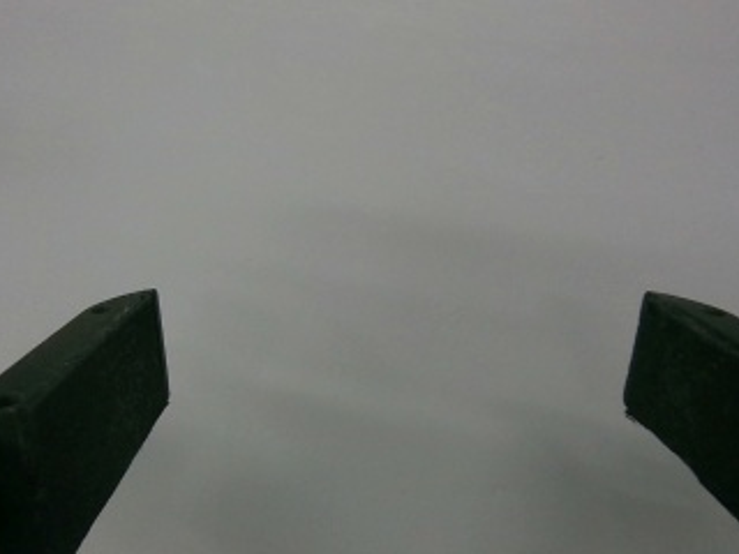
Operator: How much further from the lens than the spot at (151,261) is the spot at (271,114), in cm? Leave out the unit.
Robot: 4.6
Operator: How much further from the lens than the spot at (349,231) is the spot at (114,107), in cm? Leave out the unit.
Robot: 4.4
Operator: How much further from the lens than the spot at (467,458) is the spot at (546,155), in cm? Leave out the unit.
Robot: 6.3
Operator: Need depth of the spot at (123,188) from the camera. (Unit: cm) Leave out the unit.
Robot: 16.7
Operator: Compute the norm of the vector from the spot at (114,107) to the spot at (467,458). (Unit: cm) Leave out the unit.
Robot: 18.6
